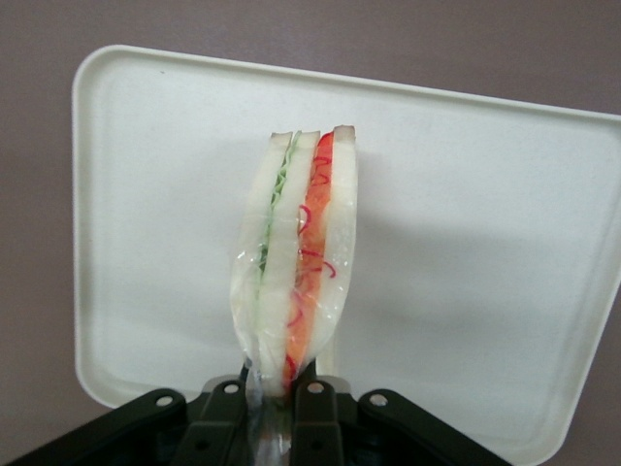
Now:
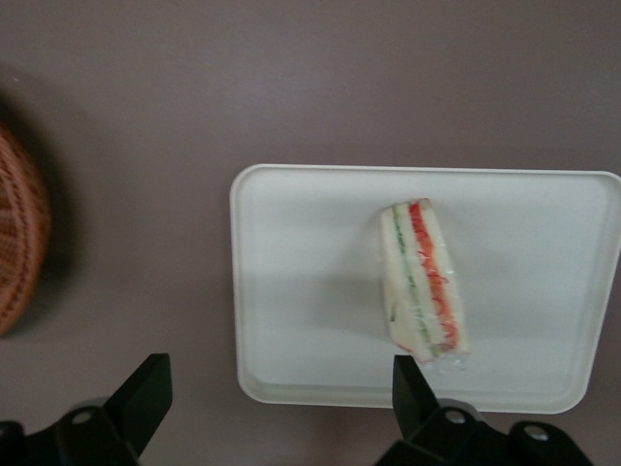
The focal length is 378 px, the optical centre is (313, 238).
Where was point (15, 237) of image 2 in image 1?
out of view
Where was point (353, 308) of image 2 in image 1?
hidden
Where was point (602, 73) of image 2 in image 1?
out of view
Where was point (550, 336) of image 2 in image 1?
[522, 357]
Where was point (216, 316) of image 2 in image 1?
[53, 274]
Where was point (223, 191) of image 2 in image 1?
[69, 87]
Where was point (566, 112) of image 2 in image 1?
[578, 19]
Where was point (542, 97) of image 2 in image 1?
out of view
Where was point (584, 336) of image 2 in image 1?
[569, 362]
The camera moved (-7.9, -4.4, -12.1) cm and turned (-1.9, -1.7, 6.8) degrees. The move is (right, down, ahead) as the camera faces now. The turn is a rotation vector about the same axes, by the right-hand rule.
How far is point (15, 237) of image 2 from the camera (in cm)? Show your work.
Match in image 1: out of view, so can't triangulate
Depth by eye ~ 38.1 cm
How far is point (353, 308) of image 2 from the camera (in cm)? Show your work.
Match in image 1: hidden, so can't triangulate
Depth by eye ~ 40.0 cm
